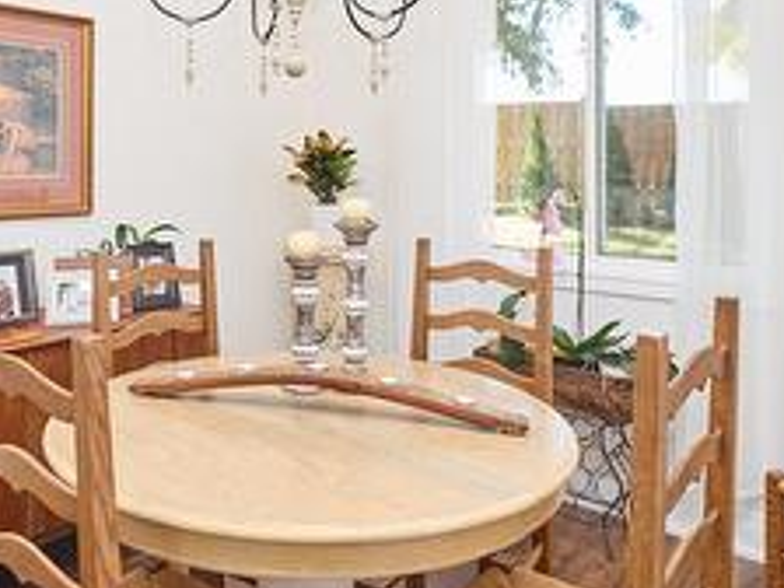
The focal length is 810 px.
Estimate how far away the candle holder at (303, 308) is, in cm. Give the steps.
Edges: (300, 258), (306, 360)
Physical size ~ 23.1 cm
Apparent size = sqrt((306 - 300)**2 + (360 - 258)**2) = 102 px
Distance = focal length * physical size / apparent size = 810 * 23.1 / 102 = 183.4 cm
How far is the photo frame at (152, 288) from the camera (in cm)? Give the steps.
Edges: (146, 239), (156, 311)
Physical size ~ 27.5 cm
Apparent size = sqrt((156 - 146)**2 + (311 - 239)**2) = 73 px
Distance = focal length * physical size / apparent size = 810 * 27.5 / 73 = 305.1 cm
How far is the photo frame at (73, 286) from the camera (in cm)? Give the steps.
Edges: (72, 256), (68, 327)
Physical size ~ 23.5 cm
Apparent size = sqrt((72 - 68)**2 + (327 - 256)**2) = 71 px
Distance = focal length * physical size / apparent size = 810 * 23.5 / 71 = 268.1 cm
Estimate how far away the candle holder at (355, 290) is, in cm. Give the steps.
Edges: (356, 215), (356, 365)
Physical size ~ 33.1 cm
Apparent size = 365 - 215 = 150 px
Distance = focal length * physical size / apparent size = 810 * 33.1 / 150 = 178.7 cm
